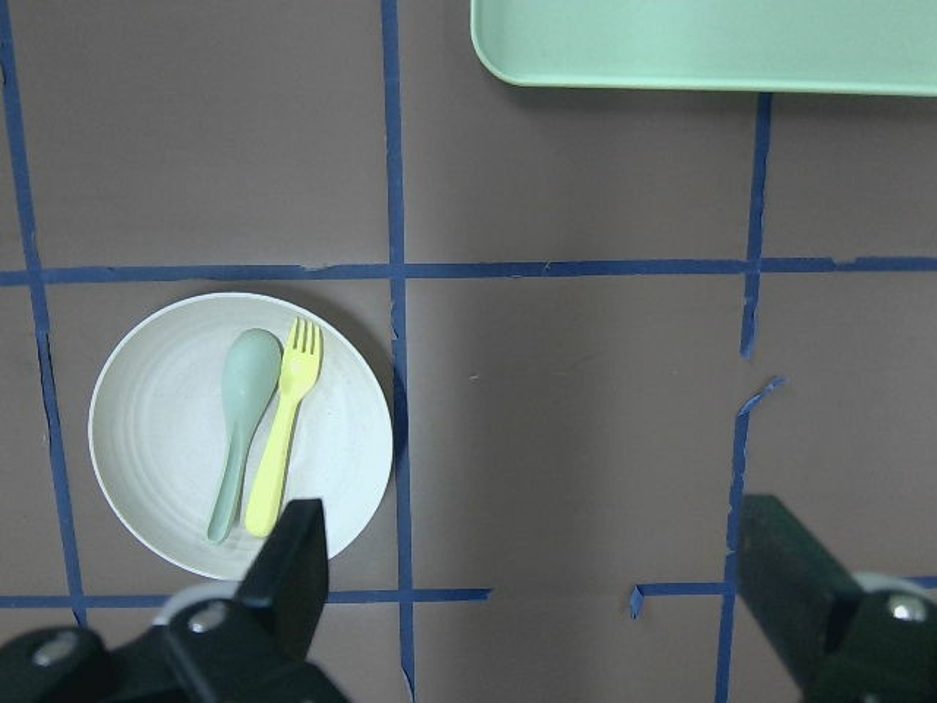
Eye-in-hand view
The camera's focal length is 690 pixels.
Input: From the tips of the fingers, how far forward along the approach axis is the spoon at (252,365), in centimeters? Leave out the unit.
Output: 28.6
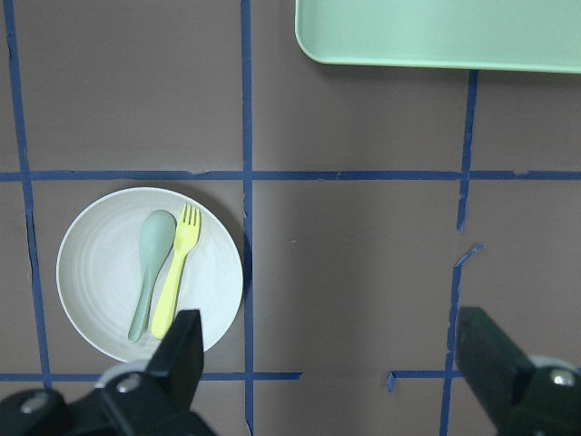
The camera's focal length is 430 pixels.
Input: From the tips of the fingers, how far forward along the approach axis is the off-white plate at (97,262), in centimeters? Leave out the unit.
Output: 29.6
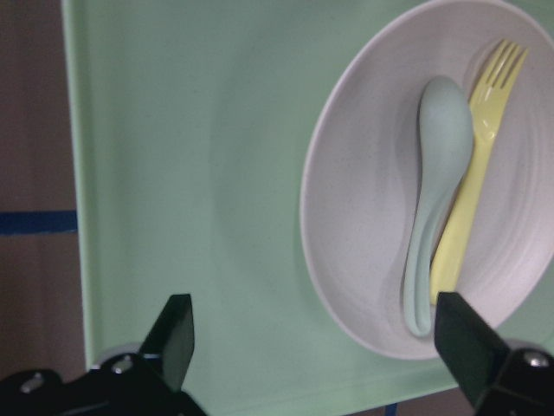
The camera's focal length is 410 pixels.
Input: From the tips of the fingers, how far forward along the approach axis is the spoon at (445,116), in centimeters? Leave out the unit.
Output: 7.4
